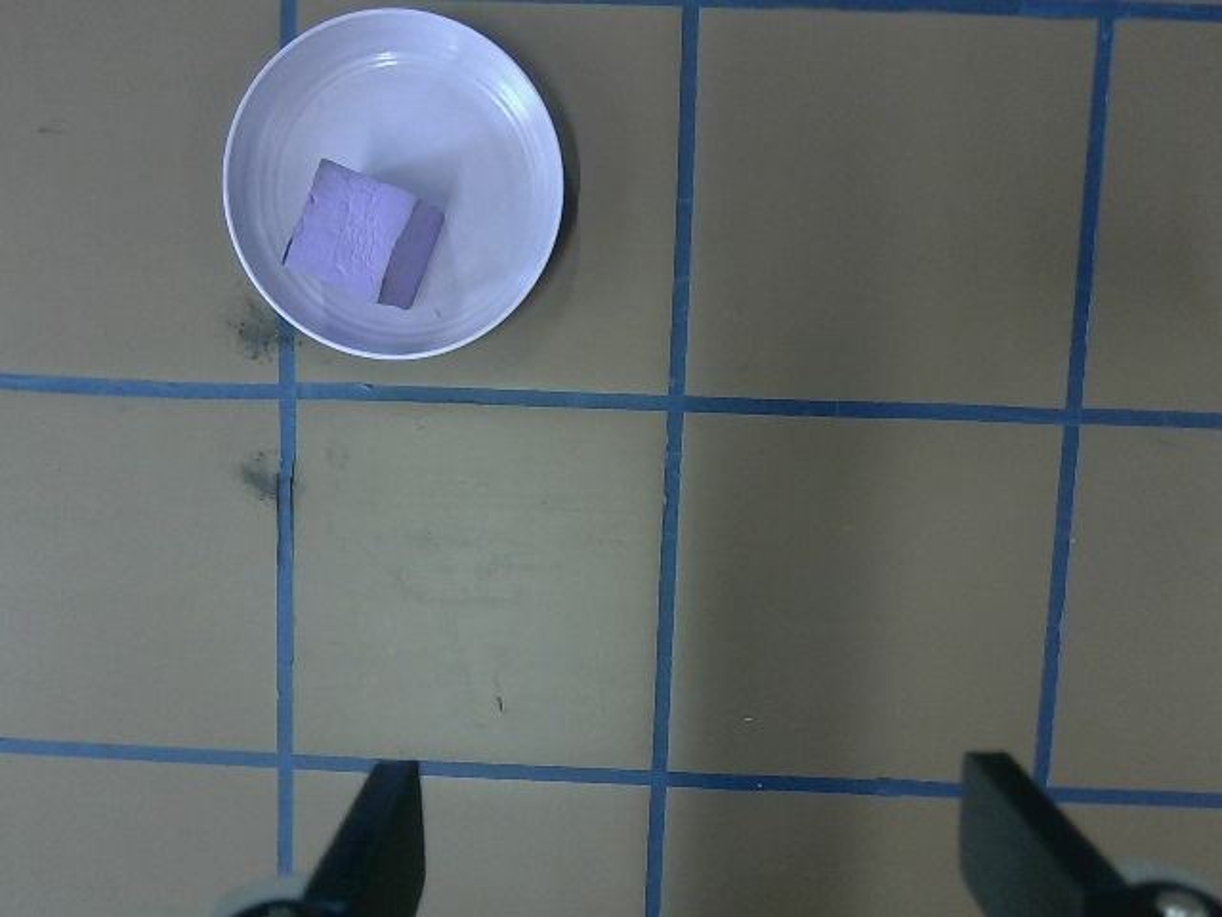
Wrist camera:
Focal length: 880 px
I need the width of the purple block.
about 3.0in

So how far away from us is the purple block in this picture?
about 18.7in

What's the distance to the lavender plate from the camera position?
about 20.7in

